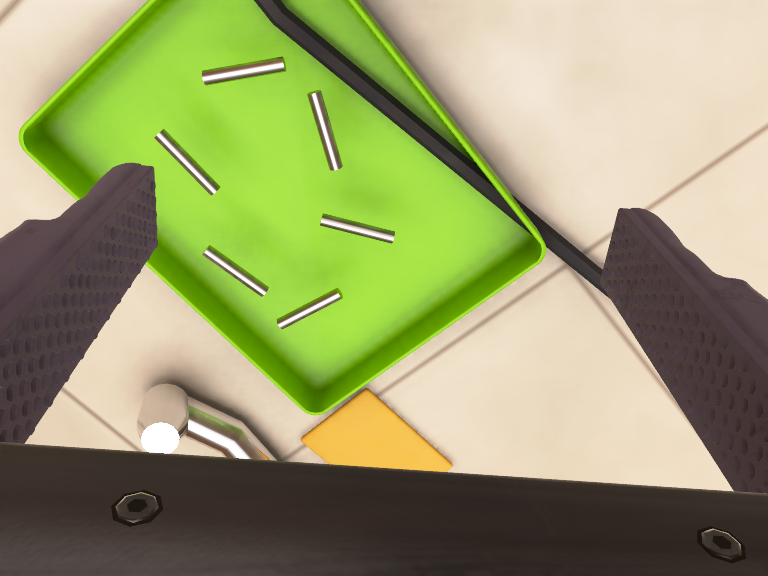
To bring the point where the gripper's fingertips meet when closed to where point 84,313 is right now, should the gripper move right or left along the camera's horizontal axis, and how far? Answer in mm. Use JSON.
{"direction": "left", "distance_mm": 63}

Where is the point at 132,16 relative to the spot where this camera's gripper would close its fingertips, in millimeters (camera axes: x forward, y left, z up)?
(180, 134, 127)

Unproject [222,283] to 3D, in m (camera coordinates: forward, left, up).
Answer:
(0.494, 0.110, 0.003)

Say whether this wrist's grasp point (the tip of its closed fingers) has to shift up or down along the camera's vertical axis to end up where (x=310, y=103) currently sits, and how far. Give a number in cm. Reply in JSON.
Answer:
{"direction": "up", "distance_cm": 8.3}

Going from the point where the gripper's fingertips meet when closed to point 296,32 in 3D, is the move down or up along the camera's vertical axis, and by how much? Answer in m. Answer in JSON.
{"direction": "up", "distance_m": 0.126}

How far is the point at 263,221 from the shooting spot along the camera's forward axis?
47.4 centimetres

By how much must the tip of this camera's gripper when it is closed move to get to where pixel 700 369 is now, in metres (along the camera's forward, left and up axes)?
(-0.056, -0.065, -0.035)

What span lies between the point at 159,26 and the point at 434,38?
0.16 meters

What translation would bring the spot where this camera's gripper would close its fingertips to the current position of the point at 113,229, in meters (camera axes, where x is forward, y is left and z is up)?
(-0.041, 0.063, -0.004)

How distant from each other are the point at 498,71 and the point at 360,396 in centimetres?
24.7

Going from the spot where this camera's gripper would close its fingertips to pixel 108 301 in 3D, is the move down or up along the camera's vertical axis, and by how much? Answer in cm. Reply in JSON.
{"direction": "down", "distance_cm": 2.1}

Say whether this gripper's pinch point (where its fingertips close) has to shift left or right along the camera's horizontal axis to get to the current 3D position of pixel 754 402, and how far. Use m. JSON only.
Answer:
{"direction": "right", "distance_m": 0.066}

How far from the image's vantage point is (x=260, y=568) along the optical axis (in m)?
0.07

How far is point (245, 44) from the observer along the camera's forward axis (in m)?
0.42

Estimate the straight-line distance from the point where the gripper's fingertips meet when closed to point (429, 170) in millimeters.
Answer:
260

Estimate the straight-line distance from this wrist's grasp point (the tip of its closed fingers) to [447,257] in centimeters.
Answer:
28.3

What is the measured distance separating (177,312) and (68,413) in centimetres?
12.5

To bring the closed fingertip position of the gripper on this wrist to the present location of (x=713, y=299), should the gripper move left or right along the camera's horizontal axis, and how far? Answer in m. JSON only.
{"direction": "right", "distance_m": 0.070}

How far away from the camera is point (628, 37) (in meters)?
0.43

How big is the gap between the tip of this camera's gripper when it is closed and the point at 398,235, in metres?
0.27
